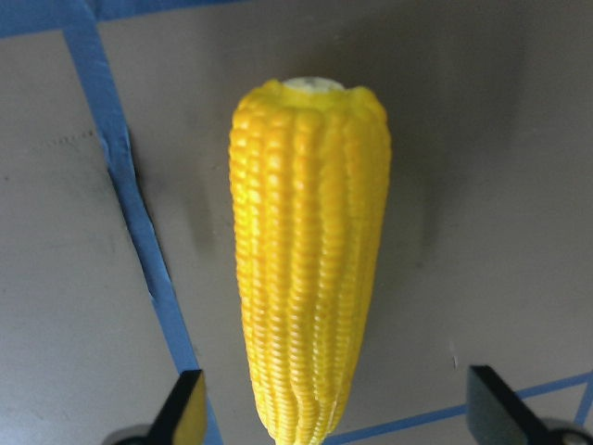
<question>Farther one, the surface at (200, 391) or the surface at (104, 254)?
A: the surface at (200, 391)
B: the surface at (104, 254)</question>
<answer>B: the surface at (104, 254)</answer>
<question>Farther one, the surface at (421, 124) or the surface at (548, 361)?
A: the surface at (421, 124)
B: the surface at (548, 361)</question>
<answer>B: the surface at (548, 361)</answer>
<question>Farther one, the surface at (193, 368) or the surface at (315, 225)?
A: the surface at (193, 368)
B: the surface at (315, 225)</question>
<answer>A: the surface at (193, 368)</answer>
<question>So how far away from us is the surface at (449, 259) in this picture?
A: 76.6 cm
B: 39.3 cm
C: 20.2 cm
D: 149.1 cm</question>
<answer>C: 20.2 cm</answer>
